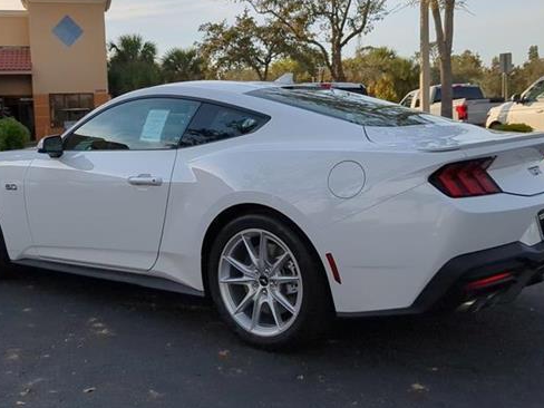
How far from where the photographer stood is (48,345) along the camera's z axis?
3740 millimetres

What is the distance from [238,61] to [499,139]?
32.7 m

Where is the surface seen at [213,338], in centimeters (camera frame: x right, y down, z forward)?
(-34, 79, 382)

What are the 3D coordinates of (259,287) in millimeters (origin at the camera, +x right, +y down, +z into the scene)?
(-71, 459, 3600)

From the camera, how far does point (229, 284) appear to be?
12.1ft

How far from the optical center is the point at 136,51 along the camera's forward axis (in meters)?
48.4

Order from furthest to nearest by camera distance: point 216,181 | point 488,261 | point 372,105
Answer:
point 372,105 → point 216,181 → point 488,261

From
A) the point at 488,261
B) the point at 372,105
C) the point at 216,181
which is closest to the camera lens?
the point at 488,261

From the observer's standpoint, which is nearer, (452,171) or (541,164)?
(452,171)

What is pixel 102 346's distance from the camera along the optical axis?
12.2 feet

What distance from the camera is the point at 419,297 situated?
3.10m

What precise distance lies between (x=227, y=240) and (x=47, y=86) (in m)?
32.7

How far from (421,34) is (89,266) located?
15303 mm

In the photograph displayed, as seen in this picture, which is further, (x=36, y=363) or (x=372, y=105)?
(x=372, y=105)

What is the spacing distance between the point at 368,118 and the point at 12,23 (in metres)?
35.3

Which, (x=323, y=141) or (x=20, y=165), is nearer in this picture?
(x=323, y=141)

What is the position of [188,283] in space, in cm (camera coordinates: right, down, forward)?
(-49, 47, 385)

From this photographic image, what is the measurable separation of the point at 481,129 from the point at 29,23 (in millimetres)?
33595

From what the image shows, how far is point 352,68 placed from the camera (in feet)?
143

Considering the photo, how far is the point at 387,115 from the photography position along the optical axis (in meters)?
4.04

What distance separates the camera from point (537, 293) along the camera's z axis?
181 inches

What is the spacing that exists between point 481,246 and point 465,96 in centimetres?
1860

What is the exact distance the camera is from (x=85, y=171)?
427cm
